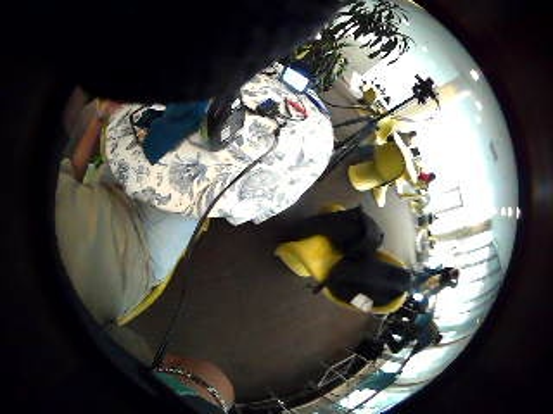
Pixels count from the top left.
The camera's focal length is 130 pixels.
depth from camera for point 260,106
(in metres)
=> 0.359 metres
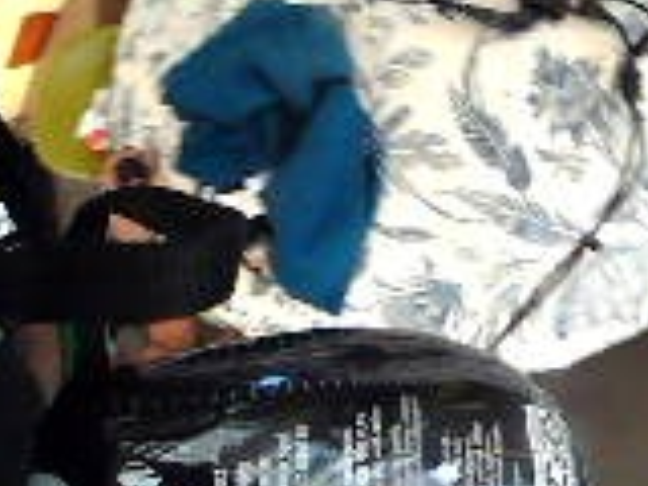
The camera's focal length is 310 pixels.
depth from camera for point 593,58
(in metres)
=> 0.155 metres
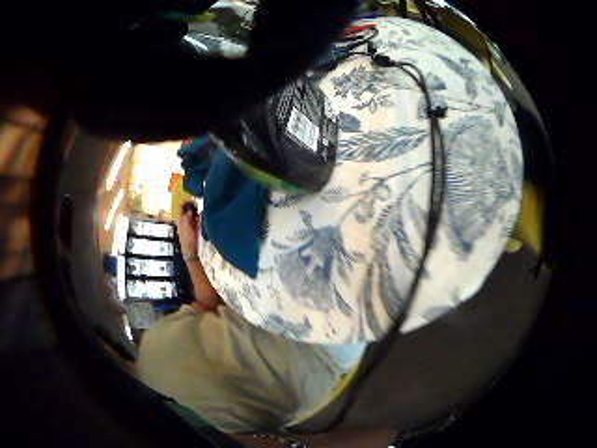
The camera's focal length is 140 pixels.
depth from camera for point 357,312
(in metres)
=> 0.100 metres
